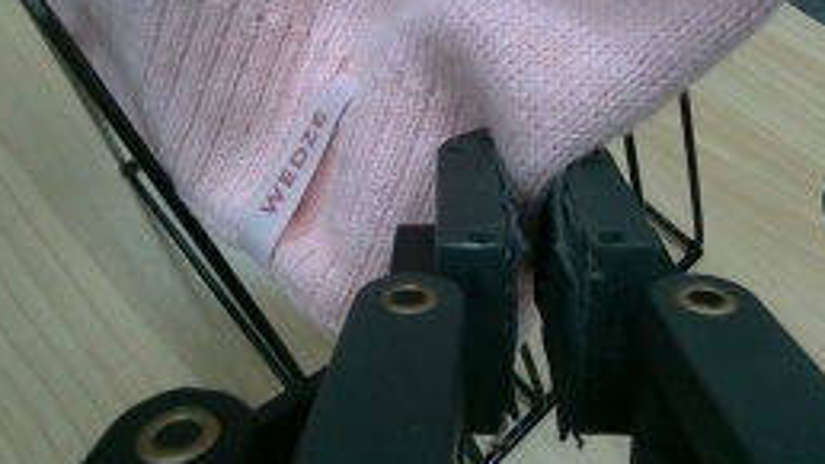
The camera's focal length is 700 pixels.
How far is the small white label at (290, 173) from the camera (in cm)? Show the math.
Real size ≈ 4.3 cm
Opposite edges: (249, 252), (343, 73)
Apparent size = √((343 - 249)² + (252 - 73)²) = 202 px
Depth = focal length · real size / apparent size = 700 · 4.3 / 202 = 14.9 cm
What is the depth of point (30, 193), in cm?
29.2
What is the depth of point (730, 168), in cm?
31.3
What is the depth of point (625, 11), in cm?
9.6
